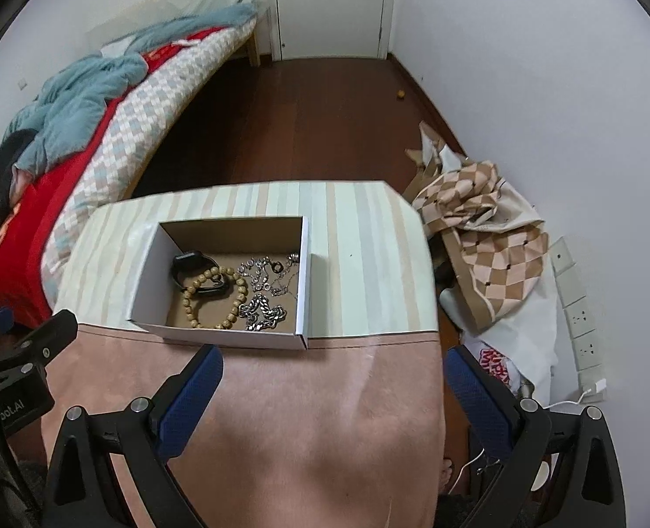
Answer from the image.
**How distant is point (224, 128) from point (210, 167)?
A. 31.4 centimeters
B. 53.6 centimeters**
A

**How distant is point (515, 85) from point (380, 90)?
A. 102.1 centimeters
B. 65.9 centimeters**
A

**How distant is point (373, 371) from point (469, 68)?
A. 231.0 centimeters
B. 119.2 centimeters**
B

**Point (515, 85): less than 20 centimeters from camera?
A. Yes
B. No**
B

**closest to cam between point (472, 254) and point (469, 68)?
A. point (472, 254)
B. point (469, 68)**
A

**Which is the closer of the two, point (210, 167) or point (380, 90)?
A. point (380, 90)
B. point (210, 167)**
B

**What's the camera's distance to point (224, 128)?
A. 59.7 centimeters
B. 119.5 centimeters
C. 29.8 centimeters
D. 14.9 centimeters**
B

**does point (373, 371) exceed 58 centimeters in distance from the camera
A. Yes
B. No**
B

